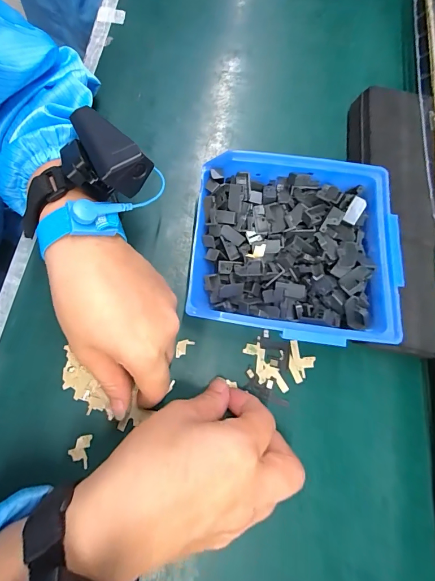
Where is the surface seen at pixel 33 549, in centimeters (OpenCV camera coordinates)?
(-9.0, 11.8, 18.7)

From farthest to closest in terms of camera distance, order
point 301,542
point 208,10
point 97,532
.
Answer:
point 208,10 > point 301,542 > point 97,532

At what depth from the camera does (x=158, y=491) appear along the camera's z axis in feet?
0.653

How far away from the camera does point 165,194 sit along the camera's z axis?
29.8cm

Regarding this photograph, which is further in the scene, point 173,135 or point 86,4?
point 86,4

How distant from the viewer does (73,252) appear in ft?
0.639

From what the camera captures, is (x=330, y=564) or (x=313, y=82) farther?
(x=313, y=82)

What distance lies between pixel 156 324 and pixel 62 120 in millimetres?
156

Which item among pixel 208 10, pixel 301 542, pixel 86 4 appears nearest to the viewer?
pixel 301 542

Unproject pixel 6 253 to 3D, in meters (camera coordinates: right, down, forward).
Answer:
(-0.249, -0.045, 0.370)

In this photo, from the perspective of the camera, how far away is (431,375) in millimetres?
308

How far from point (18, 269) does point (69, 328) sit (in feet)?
0.376

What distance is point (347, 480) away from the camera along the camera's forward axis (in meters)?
0.292

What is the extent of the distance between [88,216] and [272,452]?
0.186 m

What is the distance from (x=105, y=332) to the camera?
0.657ft

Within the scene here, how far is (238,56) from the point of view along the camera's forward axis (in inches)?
12.55

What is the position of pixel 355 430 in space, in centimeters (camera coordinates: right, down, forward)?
(9.5, 9.2, 29.9)

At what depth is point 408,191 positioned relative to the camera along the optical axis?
0.294 m

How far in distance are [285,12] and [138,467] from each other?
1.407 ft

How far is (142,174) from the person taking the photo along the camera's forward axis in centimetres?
19.9

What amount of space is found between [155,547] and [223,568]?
10.3cm

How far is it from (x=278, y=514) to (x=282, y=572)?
31 millimetres
